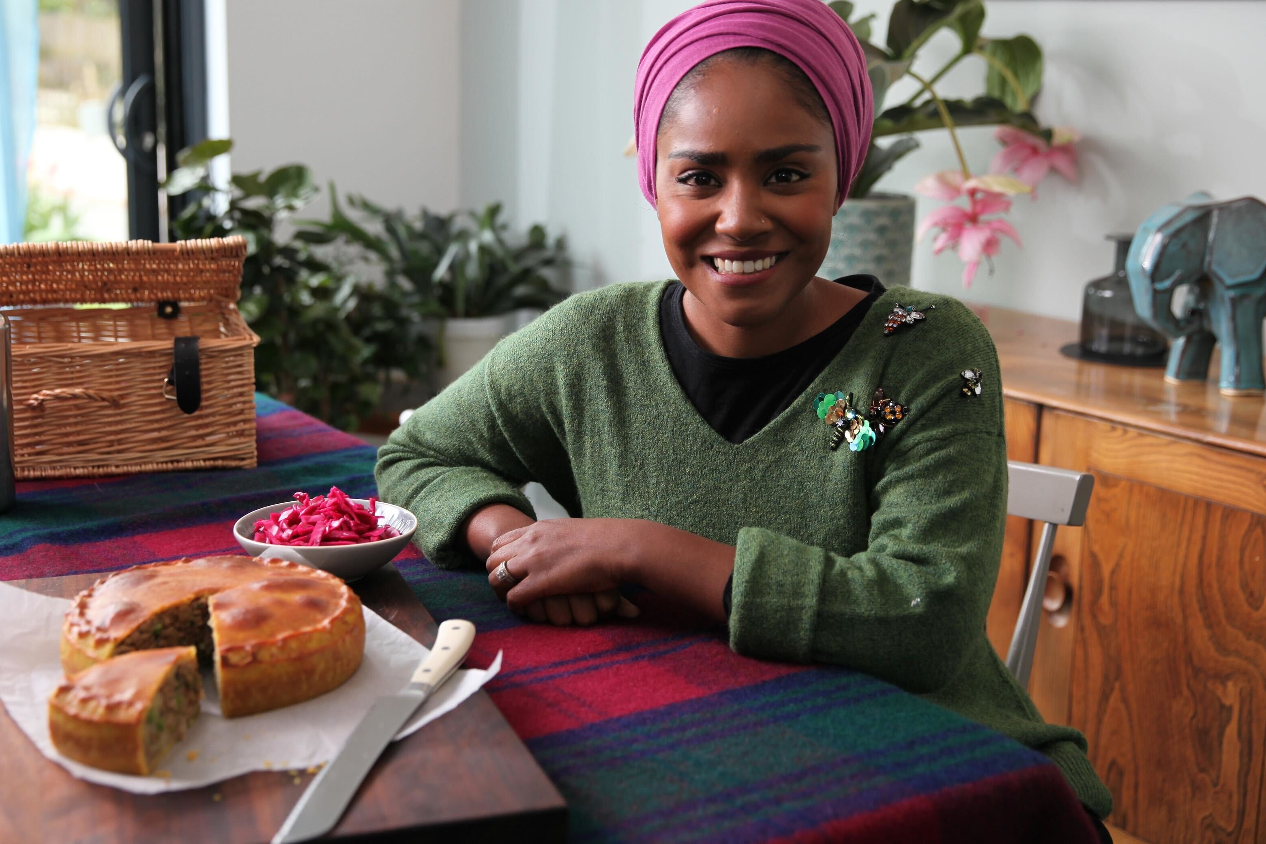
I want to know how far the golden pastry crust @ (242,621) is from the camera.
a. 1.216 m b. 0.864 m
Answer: a. 1.216 m
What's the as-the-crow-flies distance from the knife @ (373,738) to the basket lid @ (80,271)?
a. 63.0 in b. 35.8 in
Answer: b. 35.8 in
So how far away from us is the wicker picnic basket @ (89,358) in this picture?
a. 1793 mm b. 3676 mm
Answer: a. 1793 mm
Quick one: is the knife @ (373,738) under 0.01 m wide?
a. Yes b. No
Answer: b. No
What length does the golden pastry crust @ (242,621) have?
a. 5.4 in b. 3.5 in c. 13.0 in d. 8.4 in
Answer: d. 8.4 in
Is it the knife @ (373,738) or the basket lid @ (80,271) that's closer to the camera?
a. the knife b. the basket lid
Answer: a. the knife
